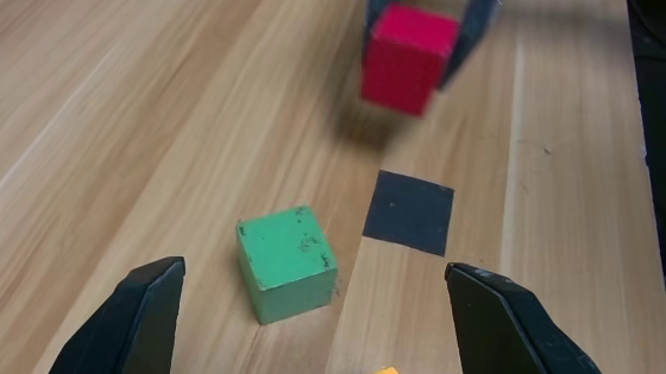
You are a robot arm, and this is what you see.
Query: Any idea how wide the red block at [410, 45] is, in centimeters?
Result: approx. 4.2 cm
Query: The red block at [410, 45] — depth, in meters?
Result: approx. 0.240 m
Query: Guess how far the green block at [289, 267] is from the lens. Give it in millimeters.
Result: approx. 215 mm
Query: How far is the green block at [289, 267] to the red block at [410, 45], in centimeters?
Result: approx. 13.3 cm
